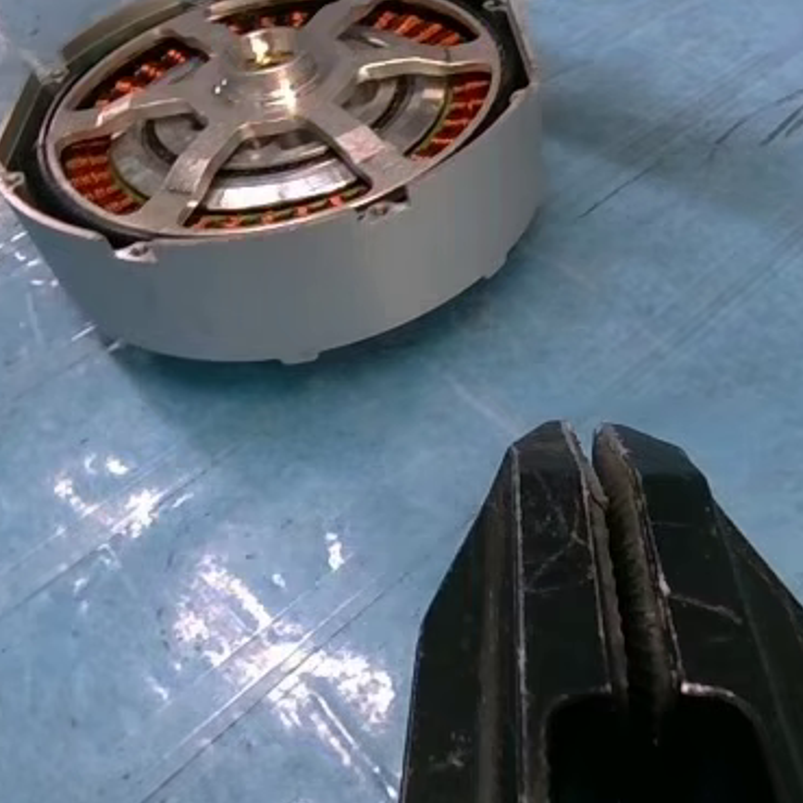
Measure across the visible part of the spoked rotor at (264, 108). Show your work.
Physical span ≈ 8.1 cm
Edge pixels: (39, 150), (501, 64)
Span in the image = √((501 - 39)² + (150 - 64)²) = 470 px
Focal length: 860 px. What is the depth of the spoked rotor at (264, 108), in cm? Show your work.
Depth = focal length · physical span / span in the image = 860 · 8.1 / 470 = 14.8 cm
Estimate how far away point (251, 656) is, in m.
0.12
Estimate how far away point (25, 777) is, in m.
0.11
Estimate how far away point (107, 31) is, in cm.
16.6
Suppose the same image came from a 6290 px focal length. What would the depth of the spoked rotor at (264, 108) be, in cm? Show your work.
Depth = focal length · physical span / span in the image = 6290 · 8.1 / 470 = 108.4 cm
